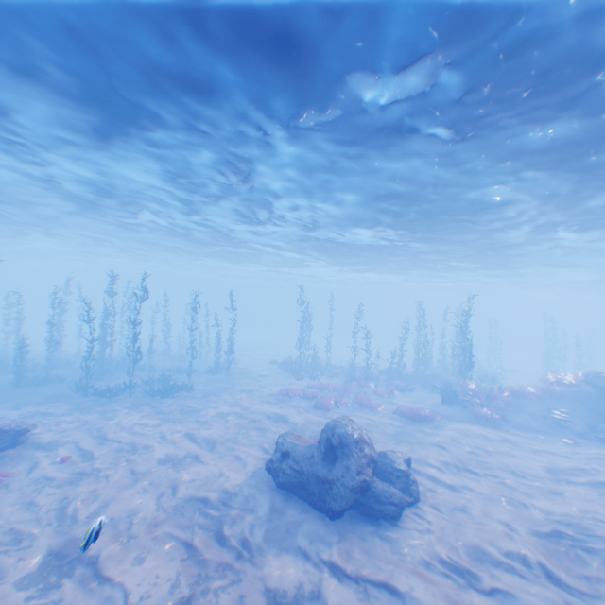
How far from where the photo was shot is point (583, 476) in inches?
464

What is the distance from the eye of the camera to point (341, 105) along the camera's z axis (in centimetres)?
943

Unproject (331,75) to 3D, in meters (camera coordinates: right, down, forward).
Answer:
(0.79, -6.21, 8.26)

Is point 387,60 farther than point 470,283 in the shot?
No

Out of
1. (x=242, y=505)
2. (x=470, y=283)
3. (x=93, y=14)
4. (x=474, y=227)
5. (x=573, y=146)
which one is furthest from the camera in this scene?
(x=470, y=283)

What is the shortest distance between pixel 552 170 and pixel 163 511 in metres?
18.9

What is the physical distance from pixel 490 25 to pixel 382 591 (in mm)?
12773

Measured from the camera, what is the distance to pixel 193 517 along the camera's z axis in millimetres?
8852

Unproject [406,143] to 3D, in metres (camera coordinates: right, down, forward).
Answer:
(3.85, -5.92, 11.24)

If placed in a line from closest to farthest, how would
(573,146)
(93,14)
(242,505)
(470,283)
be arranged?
(93,14)
(242,505)
(573,146)
(470,283)

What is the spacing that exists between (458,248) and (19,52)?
28583 mm

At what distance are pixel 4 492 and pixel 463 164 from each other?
19.9m

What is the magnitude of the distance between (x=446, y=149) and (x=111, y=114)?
40.4 ft

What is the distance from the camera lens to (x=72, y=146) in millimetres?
13219

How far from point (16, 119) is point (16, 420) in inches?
461

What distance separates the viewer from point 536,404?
65.0 feet

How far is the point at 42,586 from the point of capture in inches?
255

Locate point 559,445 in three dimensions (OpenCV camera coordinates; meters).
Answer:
(13.22, 7.38, 15.59)

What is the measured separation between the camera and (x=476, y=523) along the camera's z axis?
928 centimetres

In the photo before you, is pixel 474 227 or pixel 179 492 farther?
pixel 474 227

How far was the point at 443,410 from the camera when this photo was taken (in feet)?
66.2

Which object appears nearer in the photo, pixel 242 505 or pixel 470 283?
pixel 242 505

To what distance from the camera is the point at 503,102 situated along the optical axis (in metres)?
8.85
